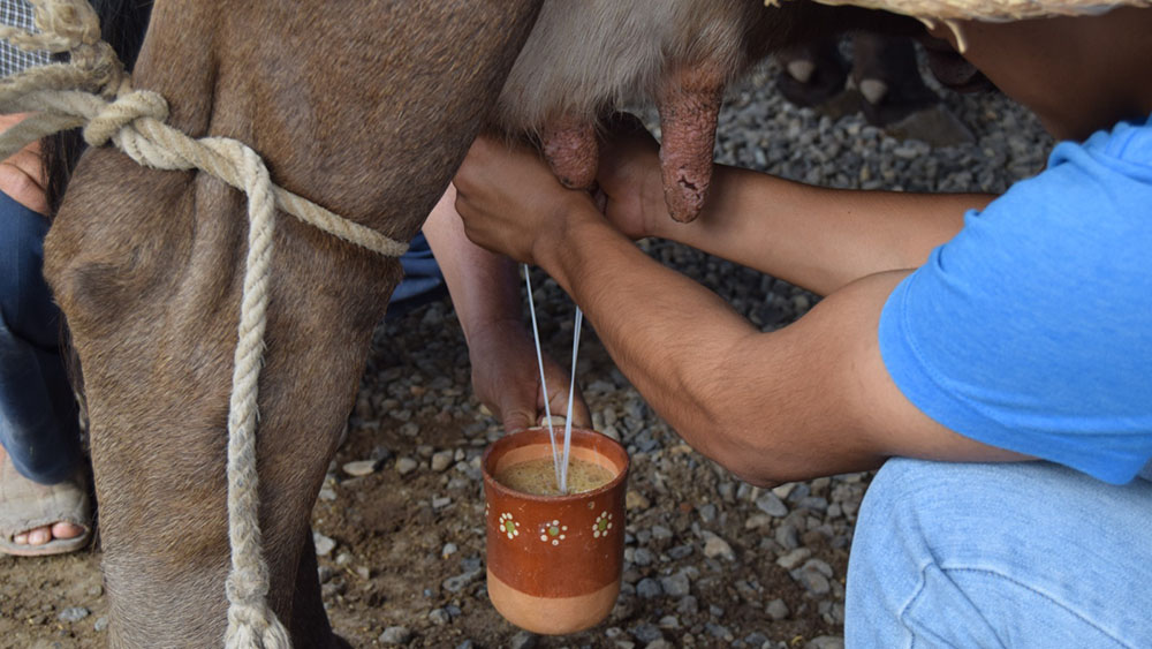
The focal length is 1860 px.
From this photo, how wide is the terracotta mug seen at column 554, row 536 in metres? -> 0.09 meters
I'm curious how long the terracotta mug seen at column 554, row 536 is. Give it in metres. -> 0.14 meters
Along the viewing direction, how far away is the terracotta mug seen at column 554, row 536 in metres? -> 1.24 meters
